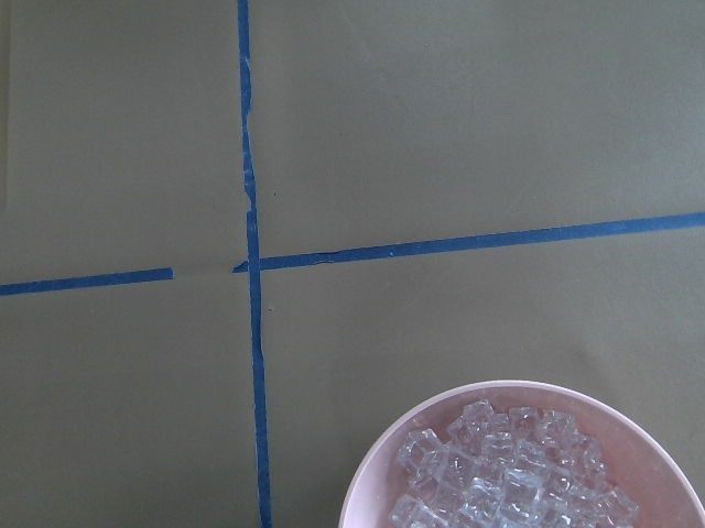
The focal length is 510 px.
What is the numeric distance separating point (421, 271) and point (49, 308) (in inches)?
12.97

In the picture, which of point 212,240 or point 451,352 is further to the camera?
point 212,240

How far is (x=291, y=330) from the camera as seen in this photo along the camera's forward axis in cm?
41.2

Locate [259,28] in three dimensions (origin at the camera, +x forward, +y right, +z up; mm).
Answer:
(445, -83, 205)

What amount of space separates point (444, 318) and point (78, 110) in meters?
0.379

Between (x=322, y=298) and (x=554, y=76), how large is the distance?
25.4 centimetres

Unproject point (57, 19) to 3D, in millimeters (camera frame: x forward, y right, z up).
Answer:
(483, -282, 232)

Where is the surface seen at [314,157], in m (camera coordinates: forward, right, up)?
(0.424, -0.033, 0.087)

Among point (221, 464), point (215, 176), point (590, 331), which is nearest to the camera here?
point (590, 331)

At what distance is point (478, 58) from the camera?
41.0 centimetres

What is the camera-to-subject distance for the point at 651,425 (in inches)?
14.24

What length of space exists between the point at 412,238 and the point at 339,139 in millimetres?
103

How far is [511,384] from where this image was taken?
11.35 inches

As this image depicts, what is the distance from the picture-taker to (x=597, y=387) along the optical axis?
37.0cm

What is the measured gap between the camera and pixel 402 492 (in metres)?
0.353

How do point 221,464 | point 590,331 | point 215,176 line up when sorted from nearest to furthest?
point 590,331 → point 221,464 → point 215,176

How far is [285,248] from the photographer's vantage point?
0.420 m

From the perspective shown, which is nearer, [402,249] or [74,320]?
[402,249]

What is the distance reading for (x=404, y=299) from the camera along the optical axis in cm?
39.9

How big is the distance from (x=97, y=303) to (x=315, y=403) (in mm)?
212

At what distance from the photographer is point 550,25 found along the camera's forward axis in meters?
0.404

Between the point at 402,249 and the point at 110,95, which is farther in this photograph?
the point at 110,95

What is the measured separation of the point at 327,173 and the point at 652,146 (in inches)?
9.81
